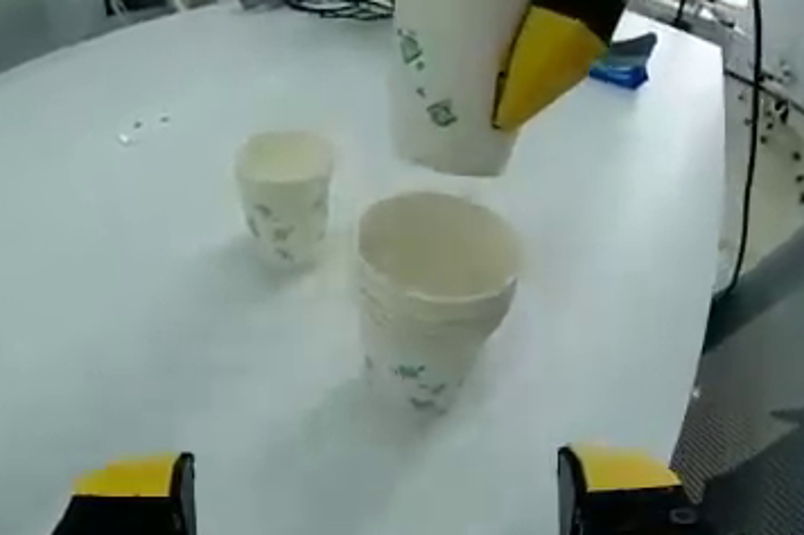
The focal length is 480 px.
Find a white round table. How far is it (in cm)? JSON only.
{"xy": [44, 303], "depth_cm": 29.5}
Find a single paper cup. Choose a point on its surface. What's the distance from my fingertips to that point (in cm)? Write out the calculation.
Where the fingertips would meet: at (363, 423), depth ≈ 12.4 cm
Single paper cup: at (285, 193), depth ≈ 30.1 cm
Forward = object depth - fingertip depth = 30.1 - 12.4 = 17.7 cm
Right of the fingertips ≈ -5.3 cm
Down from the fingertips ≈ -8.0 cm
Distance = √(forward² + right² + down²) = √(17.7² + (-5.3)² + (-8.0)²) = 20.1 cm
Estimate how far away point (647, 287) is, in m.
0.340
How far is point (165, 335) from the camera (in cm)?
28.5
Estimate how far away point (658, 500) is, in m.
0.074
